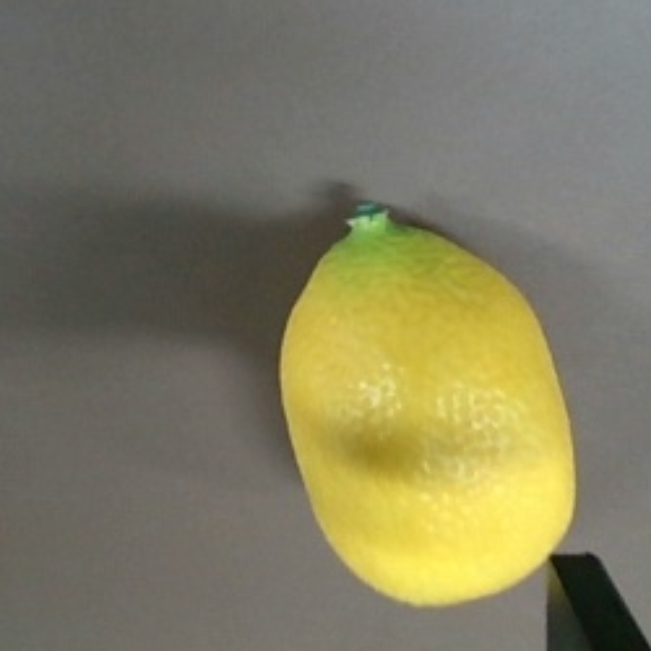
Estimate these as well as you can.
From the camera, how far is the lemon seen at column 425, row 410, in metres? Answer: 0.195 metres
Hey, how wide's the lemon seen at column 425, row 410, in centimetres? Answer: 5.6 centimetres
